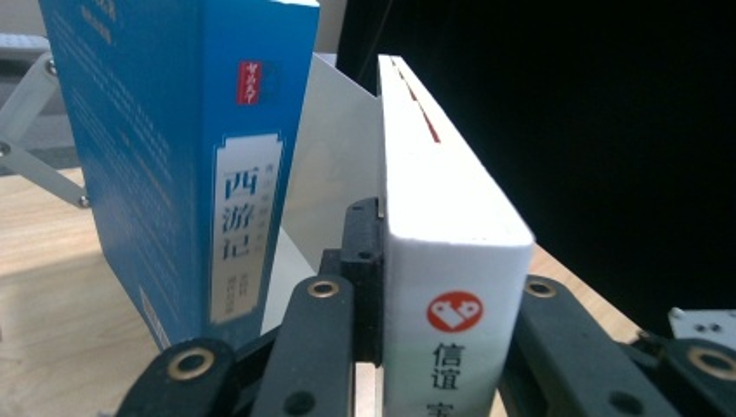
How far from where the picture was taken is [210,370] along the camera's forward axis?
2.20 inches

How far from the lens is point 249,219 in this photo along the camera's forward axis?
0.122 m

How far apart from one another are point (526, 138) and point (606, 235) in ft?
1.173

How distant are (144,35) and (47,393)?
8.95 inches

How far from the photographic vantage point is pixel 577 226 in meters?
1.008

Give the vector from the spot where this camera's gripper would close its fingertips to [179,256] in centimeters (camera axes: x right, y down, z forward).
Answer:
(-7.8, 1.0, 2.2)

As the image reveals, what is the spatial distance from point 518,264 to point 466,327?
13 millimetres

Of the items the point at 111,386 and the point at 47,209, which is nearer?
the point at 111,386

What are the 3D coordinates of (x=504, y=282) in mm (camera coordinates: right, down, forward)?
(19, 11, 54)

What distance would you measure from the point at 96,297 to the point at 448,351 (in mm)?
292

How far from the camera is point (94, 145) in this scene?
7.35 inches

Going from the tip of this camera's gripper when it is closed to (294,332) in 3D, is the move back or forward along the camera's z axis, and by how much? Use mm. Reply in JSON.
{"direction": "back", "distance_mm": 53}

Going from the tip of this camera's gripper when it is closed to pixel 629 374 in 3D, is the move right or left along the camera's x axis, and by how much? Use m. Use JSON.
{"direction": "right", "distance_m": 0.026}

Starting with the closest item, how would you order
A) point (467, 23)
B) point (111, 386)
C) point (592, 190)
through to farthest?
1. point (111, 386)
2. point (592, 190)
3. point (467, 23)

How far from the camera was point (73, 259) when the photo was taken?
0.922 ft

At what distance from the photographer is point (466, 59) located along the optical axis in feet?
4.276

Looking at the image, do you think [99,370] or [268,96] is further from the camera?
[99,370]

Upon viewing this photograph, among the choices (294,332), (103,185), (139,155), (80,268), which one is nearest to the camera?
(294,332)

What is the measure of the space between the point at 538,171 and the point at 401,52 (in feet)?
2.252

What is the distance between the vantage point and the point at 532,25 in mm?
1078

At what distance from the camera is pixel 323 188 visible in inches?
11.82

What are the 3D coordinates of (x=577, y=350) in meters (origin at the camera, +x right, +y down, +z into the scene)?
(0.031, 0.021, 0.056)

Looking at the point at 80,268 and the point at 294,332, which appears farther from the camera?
the point at 80,268

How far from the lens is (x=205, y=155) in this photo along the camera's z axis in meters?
0.099

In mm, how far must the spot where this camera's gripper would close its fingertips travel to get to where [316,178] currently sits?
201

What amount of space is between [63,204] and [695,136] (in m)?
1.074

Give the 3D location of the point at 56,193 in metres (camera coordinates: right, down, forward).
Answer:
(-0.211, -0.010, 0.251)
